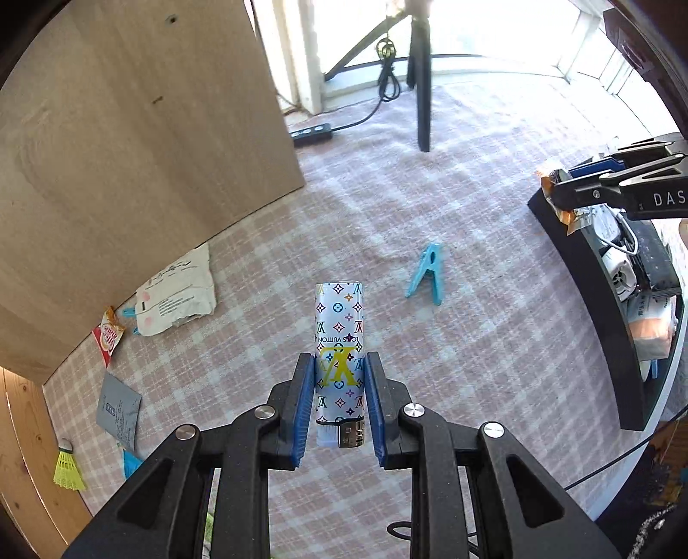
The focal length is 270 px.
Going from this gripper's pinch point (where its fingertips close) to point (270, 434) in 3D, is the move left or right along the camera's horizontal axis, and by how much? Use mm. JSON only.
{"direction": "left", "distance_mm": 22}

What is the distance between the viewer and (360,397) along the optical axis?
0.359ft

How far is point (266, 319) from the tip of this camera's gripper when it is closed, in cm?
7.9

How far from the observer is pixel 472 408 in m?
0.161

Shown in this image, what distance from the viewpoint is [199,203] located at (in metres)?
0.184

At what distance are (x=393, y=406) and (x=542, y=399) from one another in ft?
0.565

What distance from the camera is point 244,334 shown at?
0.604 feet

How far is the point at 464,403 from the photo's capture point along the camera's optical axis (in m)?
0.163

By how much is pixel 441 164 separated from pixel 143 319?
31.0 cm

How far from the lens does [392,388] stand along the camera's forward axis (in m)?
0.097

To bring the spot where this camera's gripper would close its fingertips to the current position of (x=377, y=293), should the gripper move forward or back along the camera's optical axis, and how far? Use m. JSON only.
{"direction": "forward", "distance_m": 0.057}

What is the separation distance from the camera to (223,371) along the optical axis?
0.582ft

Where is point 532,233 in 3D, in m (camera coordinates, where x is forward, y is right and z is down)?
(0.200, 0.182, -0.051)

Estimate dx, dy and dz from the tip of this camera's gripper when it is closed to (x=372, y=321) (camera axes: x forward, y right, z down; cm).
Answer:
(5.2, 2.2, -1.1)

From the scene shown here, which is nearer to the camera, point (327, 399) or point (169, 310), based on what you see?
point (327, 399)

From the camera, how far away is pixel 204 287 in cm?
19.4

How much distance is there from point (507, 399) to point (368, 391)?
0.138m

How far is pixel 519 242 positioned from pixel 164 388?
0.336 metres

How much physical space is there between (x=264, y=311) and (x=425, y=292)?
0.119 m

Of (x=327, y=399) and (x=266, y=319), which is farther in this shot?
(x=266, y=319)

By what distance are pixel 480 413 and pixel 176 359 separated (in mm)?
242

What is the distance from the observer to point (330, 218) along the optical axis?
20.7 centimetres

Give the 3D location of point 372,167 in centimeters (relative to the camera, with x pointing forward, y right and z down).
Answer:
(22.2, 2.8, -10.8)

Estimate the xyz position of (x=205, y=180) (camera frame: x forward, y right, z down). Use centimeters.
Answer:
(17.2, -10.4, -8.1)

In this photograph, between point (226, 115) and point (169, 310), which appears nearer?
point (226, 115)
